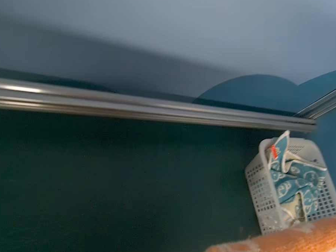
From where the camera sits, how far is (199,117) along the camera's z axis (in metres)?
0.569

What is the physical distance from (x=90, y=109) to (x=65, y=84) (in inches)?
2.63

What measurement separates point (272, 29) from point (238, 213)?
38.9cm

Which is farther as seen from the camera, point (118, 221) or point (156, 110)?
point (156, 110)

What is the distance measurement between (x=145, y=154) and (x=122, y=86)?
0.136 metres

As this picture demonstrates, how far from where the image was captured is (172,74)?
51.1 centimetres

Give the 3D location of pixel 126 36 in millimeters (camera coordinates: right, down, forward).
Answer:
(-61, -128, 399)

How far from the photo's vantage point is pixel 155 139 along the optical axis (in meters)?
0.548

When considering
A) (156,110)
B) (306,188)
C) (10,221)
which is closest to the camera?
(10,221)

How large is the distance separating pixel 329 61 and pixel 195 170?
0.389m

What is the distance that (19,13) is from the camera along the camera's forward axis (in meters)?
0.337

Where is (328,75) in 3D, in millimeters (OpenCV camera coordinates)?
(413, -120, 597)

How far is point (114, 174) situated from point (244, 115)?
0.338m

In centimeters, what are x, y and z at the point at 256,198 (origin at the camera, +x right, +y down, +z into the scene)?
(22.0, 16.7, 58.9)

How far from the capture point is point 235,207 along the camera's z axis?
58.1 cm

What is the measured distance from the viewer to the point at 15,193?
0.406m

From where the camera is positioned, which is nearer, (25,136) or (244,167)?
(25,136)

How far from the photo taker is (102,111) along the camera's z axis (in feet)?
1.597

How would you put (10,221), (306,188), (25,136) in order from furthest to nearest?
(306,188), (25,136), (10,221)

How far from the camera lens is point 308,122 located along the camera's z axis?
2.417ft

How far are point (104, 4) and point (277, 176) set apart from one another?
528mm

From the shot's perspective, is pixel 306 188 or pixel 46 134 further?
pixel 306 188

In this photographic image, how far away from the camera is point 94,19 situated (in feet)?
1.189
